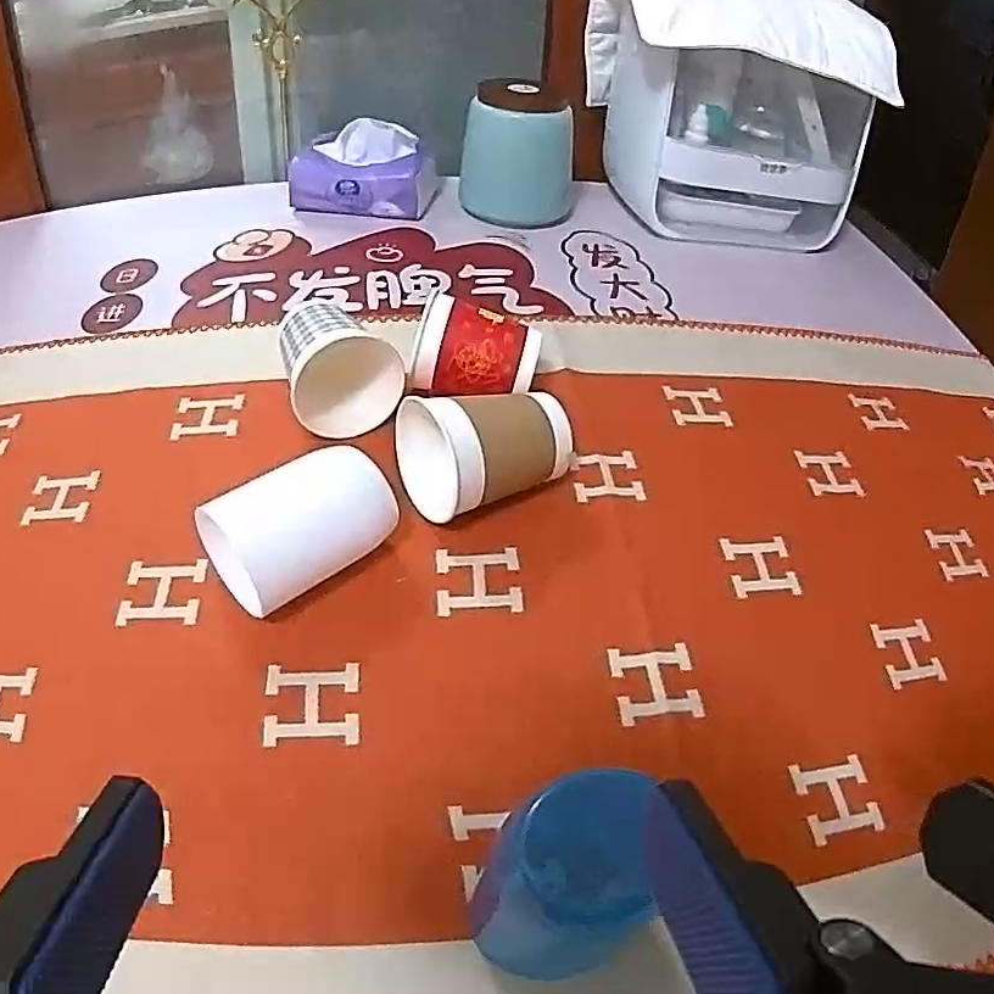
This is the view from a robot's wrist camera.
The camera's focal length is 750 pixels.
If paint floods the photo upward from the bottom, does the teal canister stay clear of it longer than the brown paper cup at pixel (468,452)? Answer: Yes.
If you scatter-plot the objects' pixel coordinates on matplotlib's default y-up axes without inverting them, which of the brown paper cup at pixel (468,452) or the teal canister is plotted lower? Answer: The teal canister.
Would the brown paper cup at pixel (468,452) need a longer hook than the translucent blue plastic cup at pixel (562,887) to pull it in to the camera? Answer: Yes.
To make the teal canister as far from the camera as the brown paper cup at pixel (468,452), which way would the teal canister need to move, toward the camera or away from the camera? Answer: Toward the camera.
